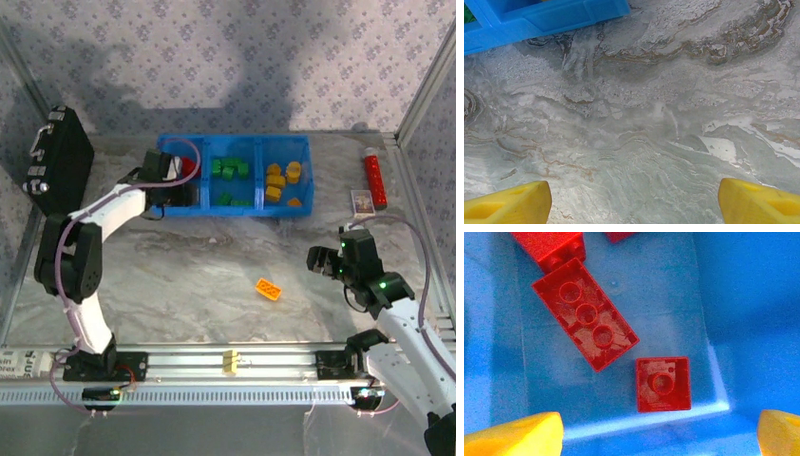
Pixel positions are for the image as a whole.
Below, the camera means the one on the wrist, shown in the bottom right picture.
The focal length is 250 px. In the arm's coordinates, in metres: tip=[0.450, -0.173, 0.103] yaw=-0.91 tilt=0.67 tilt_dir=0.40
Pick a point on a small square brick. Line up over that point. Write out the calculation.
Small square brick: pixel (662, 383)
Where the gripper would land: (638, 407)
Offset right in the image ≈ 0.014 m
Offset up in the image ≈ 0.015 m
Image right, in the arm's axes = (cos(yaw), sin(yaw)) = (cos(-0.91), sin(-0.91)) = (0.614, -0.790)
Image up, in the arm's axes = (-sin(yaw), cos(yaw)) = (0.790, 0.614)
Move = offset right × image right + offset up × image up = 0.014 × (0.614, -0.790) + 0.015 × (0.790, 0.614) = (0.020, -0.002) m
New position = tip + move = (0.450, -0.173) + (0.020, -0.002) = (0.470, -0.175) m
Distance to move = √(0.020² + (-0.002)²) = 0.02010 m
Lined up before the move (within 0.02 m)? 0.02010 ≥ 0.02, so no
